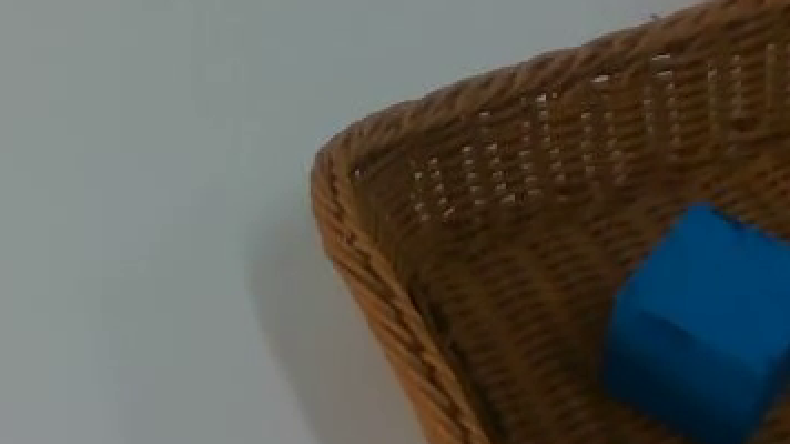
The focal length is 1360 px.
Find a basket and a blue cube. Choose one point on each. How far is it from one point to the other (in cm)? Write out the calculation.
Basket: pixel (491, 207), depth ≈ 49.7 cm
Blue cube: pixel (717, 314), depth ≈ 41.3 cm
Difference across the image ≈ 6.5 cm
Depth difference = 49.7 - 41.3 = 8.4 cm
Total distance = √(difference across the image² + depth difference²) = √(6.5² + 8.4²) = 10.6 cm
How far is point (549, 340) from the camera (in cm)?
47.3
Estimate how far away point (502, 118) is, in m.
0.480
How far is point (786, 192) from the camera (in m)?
0.510
